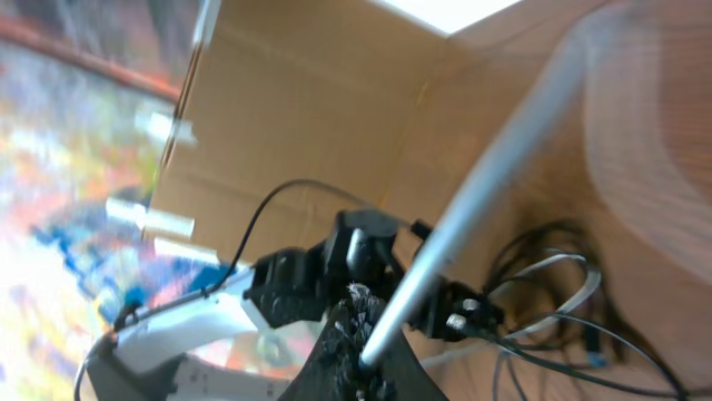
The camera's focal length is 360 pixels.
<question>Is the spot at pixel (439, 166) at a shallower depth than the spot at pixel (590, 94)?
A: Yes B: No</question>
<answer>B</answer>
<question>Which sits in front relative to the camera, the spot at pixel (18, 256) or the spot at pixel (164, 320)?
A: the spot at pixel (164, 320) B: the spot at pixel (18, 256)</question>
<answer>A</answer>
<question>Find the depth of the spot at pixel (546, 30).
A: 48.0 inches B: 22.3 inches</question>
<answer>B</answer>
